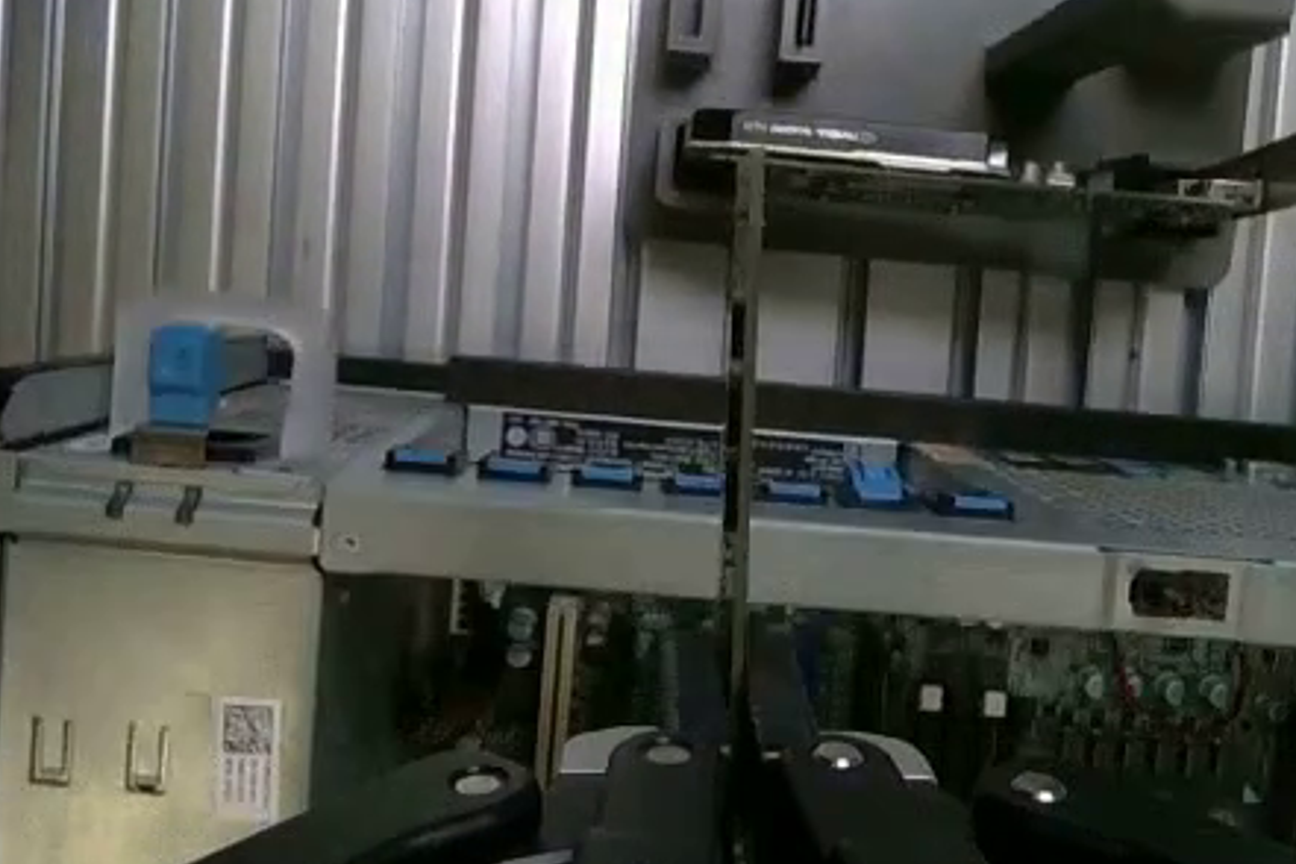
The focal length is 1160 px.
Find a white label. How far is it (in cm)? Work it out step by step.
Position in the image: (242, 718)
Endpoints: (248, 700), (248, 818)
Size in the image = 818 − 700 = 118 px
Physical size ≈ 2.5 cm
Depth = focal length × physical size / size in the image = 1160 × 2.5 / 118 = 24.6 cm
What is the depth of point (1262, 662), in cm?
38.4
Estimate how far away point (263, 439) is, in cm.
25.6
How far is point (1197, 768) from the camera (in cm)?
38.1
